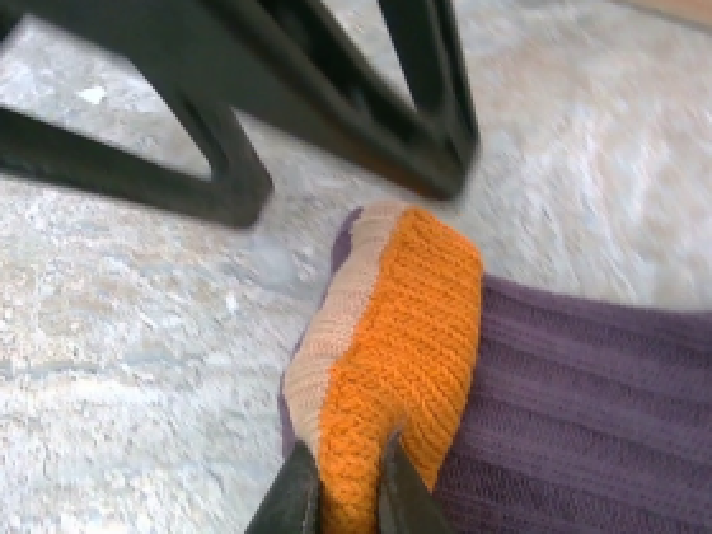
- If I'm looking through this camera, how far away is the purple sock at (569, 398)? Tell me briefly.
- 11.4 centimetres, roughly.
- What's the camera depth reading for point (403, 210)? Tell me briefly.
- Estimated at 11.1 centimetres.
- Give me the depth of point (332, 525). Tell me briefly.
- Around 7.6 centimetres.
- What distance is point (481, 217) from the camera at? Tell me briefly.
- About 14.6 centimetres from the camera.
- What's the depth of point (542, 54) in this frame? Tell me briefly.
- Approximately 17.5 centimetres.
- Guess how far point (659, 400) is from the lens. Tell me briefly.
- Point (659, 400) sits about 11.2 centimetres away.
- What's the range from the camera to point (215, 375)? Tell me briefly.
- I'd estimate 13.1 centimetres.
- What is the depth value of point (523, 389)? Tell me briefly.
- I'd say 11.7 centimetres.
